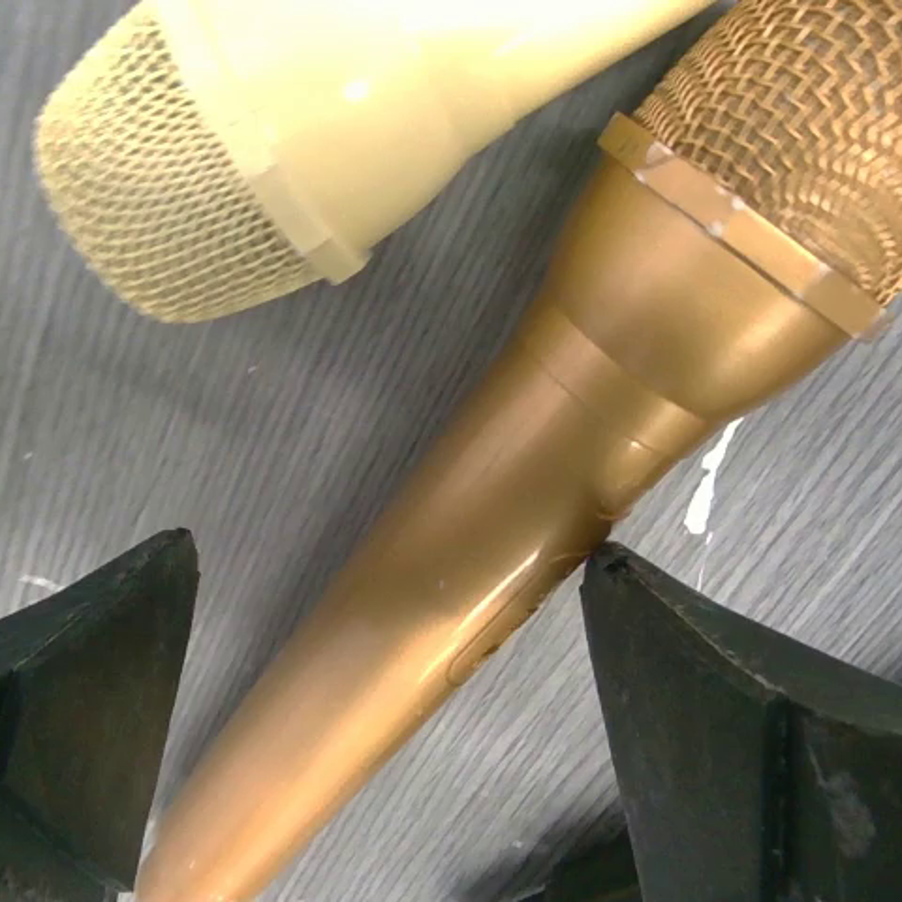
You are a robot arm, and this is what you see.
From the jaws, how far left or right is the cream-yellow microphone seen at (262,126)?
1.4 cm to the left.
fingertips to the slanting gold microphone seen at (797,164), forward component along the approach axis only?
1.0 cm from the fingertips.
How far to the side of the end effector does the slanting gold microphone seen at (797,164) lie?
Probably 5.2 cm to the right.
